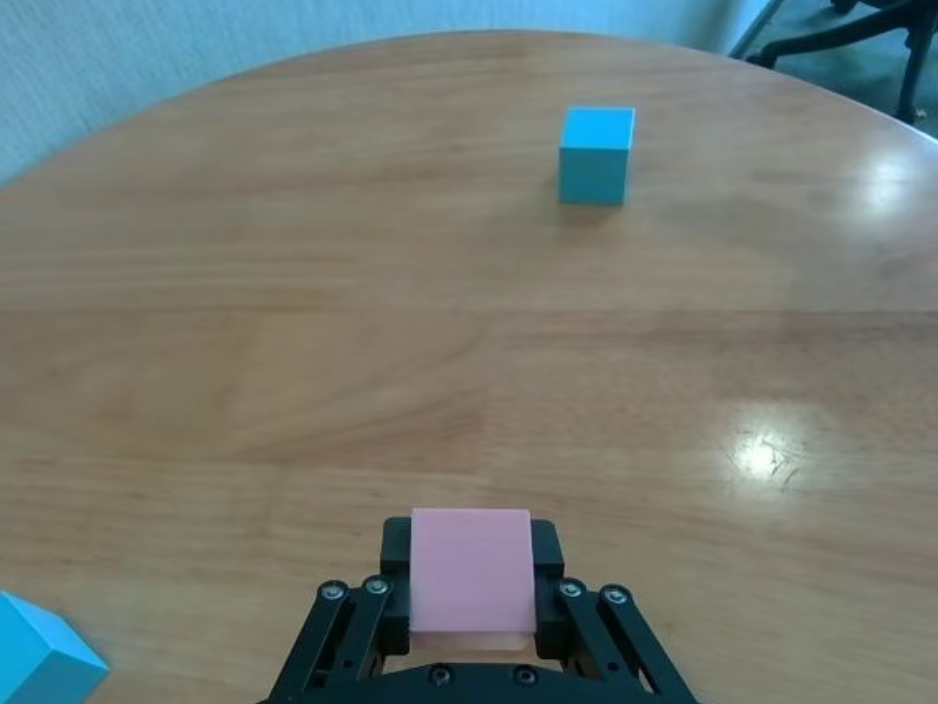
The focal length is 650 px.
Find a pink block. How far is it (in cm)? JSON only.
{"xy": [471, 556], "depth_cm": 15.3}
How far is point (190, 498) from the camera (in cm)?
24.2
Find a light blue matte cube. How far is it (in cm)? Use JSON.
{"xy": [9, 680], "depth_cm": 18.1}
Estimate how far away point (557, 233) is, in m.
0.29
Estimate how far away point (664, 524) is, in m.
0.21
